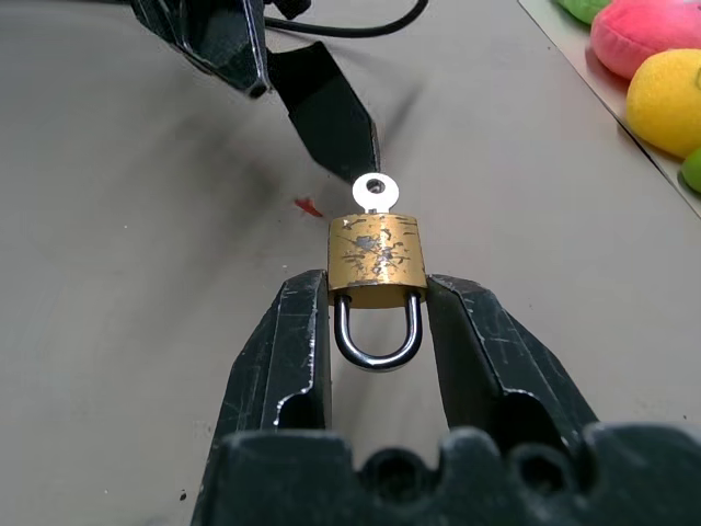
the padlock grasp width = 2.3 centimeters.
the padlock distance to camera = 10.1 centimeters.
